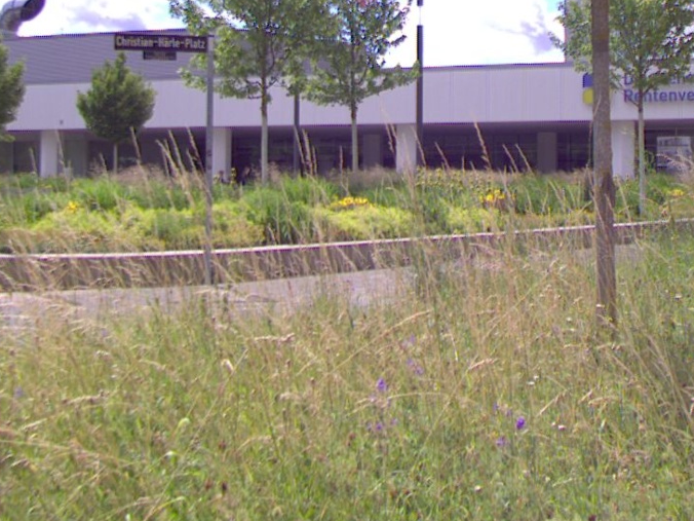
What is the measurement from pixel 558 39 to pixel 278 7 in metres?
6.03

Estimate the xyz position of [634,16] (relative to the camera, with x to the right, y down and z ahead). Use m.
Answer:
(6.04, -4.90, 20.69)

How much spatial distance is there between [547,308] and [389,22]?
1699cm

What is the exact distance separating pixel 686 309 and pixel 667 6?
15103 millimetres

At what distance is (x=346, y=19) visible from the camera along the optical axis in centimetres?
2313

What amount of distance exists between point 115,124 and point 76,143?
16.1 metres

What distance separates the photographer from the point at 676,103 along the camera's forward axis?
40.9 meters

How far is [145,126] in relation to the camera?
2075 inches

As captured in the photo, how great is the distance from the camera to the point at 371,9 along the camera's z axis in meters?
22.7

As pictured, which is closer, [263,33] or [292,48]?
[263,33]

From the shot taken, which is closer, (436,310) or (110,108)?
(436,310)

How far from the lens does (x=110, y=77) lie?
4191 cm

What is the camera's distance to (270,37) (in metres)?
20.3

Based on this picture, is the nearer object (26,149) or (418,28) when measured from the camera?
(418,28)

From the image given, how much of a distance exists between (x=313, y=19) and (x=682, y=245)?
12394mm

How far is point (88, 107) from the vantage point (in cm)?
4211

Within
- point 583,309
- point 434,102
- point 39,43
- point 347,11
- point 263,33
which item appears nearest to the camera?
point 583,309

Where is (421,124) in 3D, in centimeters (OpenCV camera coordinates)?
(347, -605, 4675)

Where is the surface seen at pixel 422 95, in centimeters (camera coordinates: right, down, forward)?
(338, -709, 4499)

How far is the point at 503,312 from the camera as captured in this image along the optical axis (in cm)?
693

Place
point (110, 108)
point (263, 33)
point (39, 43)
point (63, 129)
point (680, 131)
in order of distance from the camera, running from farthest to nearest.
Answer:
point (39, 43)
point (63, 129)
point (680, 131)
point (110, 108)
point (263, 33)

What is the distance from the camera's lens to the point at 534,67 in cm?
4302

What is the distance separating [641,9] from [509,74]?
23370 millimetres
